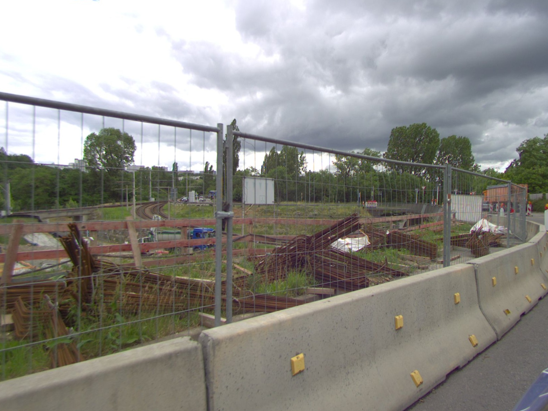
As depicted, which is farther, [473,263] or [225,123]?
[473,263]

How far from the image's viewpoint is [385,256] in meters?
8.76

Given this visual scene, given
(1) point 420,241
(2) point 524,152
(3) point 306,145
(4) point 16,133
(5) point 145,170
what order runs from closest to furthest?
(4) point 16,133
(5) point 145,170
(3) point 306,145
(1) point 420,241
(2) point 524,152

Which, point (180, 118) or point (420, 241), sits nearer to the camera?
point (180, 118)

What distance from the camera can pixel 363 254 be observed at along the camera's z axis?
346 inches

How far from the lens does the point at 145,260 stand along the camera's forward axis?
850 centimetres

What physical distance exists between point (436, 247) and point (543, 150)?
2790 inches

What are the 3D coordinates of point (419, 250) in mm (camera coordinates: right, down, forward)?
(4122, 1220, 9639)

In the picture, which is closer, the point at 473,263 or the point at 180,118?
the point at 180,118

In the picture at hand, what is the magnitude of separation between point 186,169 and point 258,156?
65cm

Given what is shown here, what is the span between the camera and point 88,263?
711 centimetres

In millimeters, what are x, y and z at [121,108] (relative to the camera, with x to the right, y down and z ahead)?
(-873, -532, 1964)

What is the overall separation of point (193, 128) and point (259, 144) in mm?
510

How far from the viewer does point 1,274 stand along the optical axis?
31.9 meters

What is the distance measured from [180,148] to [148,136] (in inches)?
8.8

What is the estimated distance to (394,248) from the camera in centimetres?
1006

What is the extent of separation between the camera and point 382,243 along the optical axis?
32.8 feet

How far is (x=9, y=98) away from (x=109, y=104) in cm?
44

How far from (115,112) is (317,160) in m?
1.70

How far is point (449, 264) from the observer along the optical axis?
28.1ft

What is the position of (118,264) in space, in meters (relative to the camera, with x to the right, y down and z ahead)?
(-17.35, 6.29, 38.61)

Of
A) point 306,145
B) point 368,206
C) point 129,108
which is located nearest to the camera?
point 129,108

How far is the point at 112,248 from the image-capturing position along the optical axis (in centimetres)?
5867
